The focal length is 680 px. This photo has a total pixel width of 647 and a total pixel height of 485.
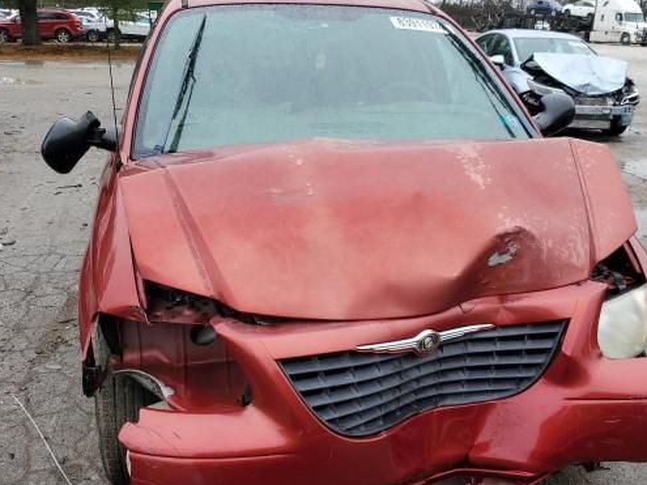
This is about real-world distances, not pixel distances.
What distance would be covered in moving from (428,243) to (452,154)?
0.44 meters

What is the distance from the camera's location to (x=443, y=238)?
1.88 meters

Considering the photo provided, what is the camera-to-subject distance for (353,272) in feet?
5.91

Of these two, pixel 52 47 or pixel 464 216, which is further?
pixel 52 47

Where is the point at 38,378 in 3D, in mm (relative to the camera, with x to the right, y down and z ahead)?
(-1435, 685, 3471)

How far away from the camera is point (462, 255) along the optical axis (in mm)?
1845

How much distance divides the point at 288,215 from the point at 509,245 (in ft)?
2.06

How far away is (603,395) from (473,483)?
43 cm

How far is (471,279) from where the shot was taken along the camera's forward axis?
1.84 metres

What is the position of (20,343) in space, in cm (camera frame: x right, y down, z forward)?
(-168, 56, 383)

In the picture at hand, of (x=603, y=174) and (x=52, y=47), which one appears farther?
(x=52, y=47)

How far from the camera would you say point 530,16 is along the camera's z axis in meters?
39.0

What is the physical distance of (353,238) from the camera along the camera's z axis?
1.87m

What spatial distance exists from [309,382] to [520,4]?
73.9 meters

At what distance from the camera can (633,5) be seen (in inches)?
1748

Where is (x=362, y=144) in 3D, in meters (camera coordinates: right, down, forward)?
(0.14, -0.34, 2.39)

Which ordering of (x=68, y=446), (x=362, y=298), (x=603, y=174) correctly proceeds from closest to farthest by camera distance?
(x=362, y=298)
(x=603, y=174)
(x=68, y=446)

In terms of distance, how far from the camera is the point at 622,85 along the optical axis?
34.3ft

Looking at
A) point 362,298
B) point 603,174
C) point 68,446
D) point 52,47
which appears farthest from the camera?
point 52,47

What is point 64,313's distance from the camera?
165 inches

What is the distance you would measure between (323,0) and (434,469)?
247 cm

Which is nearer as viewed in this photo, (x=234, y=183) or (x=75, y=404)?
(x=234, y=183)

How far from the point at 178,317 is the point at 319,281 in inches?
16.5
